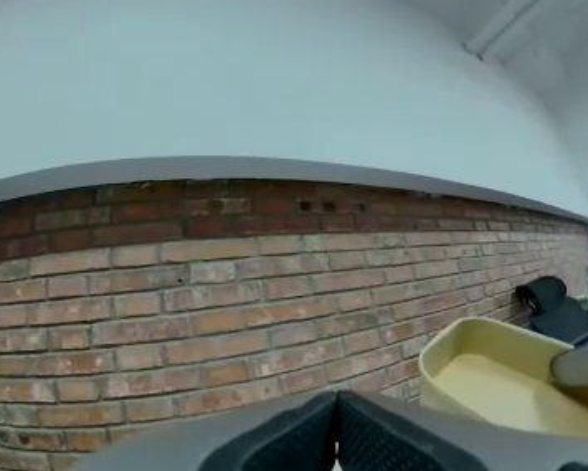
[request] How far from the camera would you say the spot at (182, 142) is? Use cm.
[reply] 52.3
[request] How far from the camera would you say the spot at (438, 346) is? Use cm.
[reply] 16.6
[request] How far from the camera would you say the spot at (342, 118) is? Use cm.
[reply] 67.8
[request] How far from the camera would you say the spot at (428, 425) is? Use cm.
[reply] 5.9
